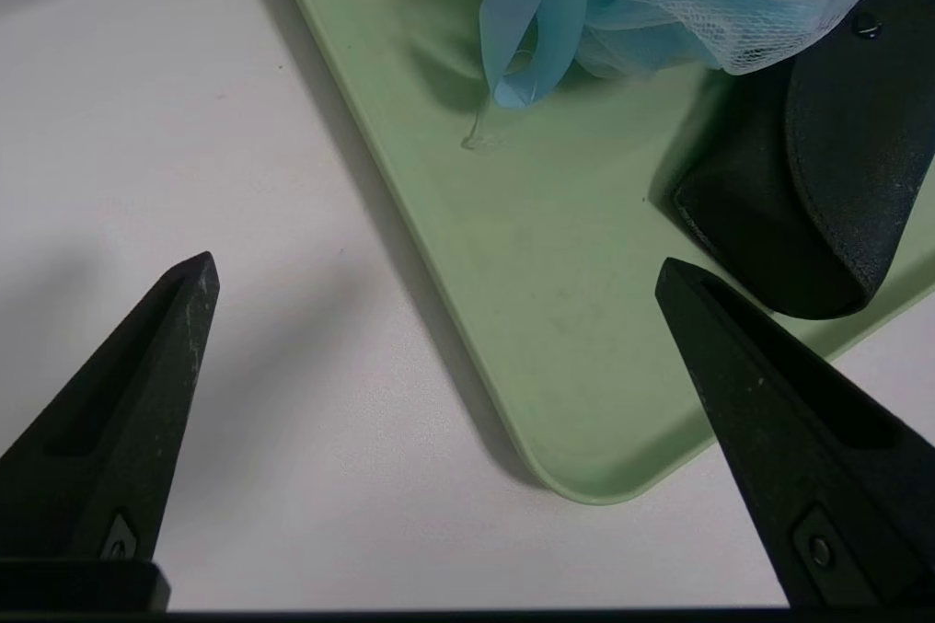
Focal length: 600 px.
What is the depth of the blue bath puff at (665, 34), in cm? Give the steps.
True size: about 9.5 cm
Opposite edges: (480, 34), (825, 34)
Size in the image = 825 - 480 = 345 px
Distance from the camera = focal length * true size / size in the image = 600 * 9.5 / 345 = 16.5 cm
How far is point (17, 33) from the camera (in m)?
0.172
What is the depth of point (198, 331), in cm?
11.0
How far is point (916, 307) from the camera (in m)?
0.252
